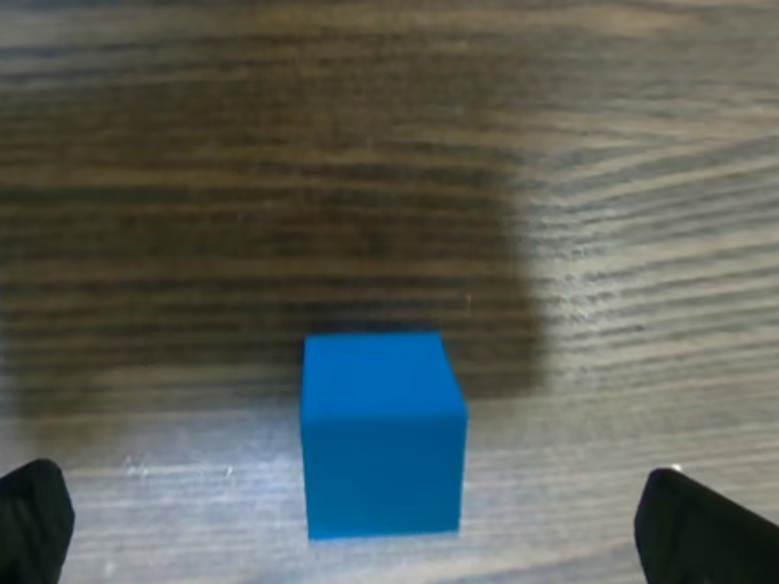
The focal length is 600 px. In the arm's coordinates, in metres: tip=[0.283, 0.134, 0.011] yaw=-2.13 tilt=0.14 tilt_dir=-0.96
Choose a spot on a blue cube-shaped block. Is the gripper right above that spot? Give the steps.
Blue cube-shaped block: pixel (384, 409)
Going straight down, the gripper lands at: (353, 499)
Error right in the picture ≈ 0.004 m
Error up in the picture ≈ 0.019 m
Picture right, in the arm's axes = (cos(yaw), sin(yaw)) = (cos(-2.13), sin(-2.13)) = (-0.531, -0.848)
Picture up, in the arm's axes = (-sin(yaw), cos(yaw)) = (0.848, -0.531)
Move = error right × picture right + error up × picture up = 0.004 × (-0.531, -0.848) + 0.019 × (0.848, -0.531) = (0.014, -0.013) m
New position = tip + move = (0.283, 0.134) + (0.014, -0.013) = (0.297, 0.121) m
Distance to move = √(0.014² + (-0.013)²) = 0.019 m
Lined up (within 0.02 m)? 0.019 < 0.02, so yes
